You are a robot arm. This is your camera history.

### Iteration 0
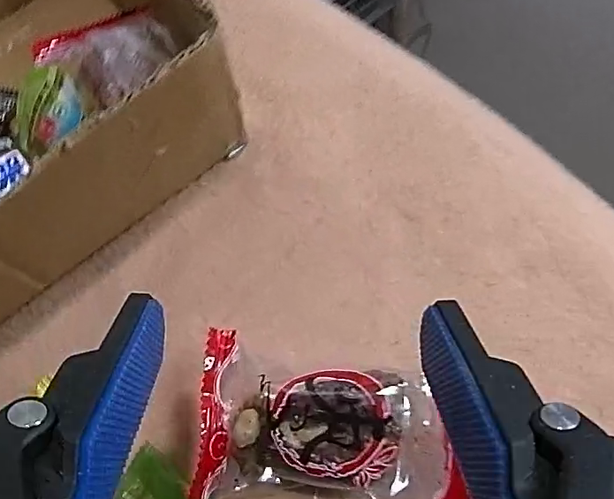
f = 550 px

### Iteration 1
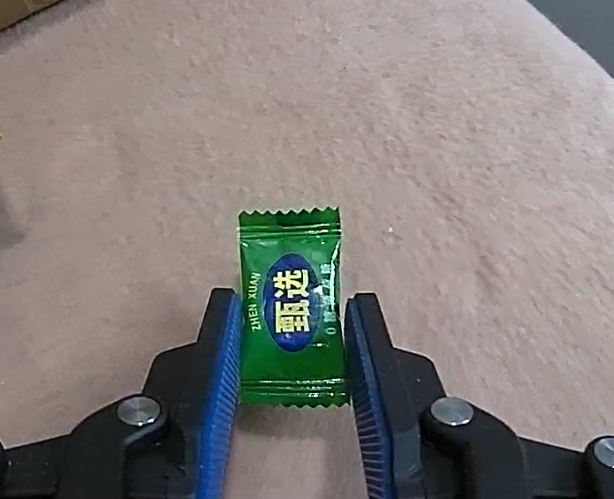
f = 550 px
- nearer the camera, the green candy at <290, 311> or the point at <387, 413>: point at <387, 413>
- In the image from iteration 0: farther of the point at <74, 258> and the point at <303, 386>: point at <74, 258>
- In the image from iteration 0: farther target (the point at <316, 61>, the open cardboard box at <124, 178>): point at <316, 61>
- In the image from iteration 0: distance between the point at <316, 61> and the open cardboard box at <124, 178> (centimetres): 10
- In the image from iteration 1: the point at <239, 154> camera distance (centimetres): 17
